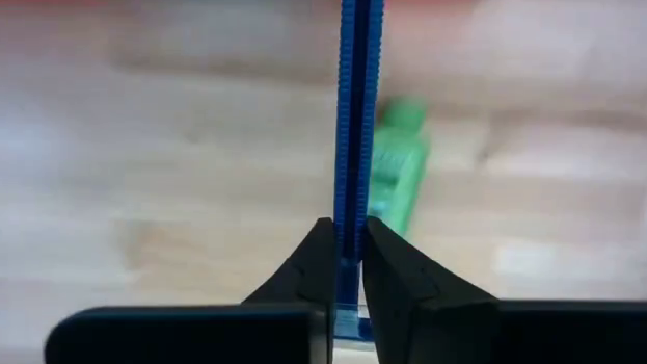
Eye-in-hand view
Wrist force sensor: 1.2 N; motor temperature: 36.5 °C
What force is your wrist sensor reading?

My wrist force sensor is reading 1.2 N.

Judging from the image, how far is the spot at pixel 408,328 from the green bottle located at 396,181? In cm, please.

12.1 cm.

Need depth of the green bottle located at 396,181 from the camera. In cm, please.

17.8 cm.

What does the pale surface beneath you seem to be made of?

Light-coloured wood

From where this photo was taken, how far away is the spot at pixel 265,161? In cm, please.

19.9 cm.

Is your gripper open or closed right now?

My gripper looks closed, with its jaws together around a blue strip.

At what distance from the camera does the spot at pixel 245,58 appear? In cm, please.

18.8 cm.

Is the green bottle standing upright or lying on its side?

The green bottle appears to be lying on its side.

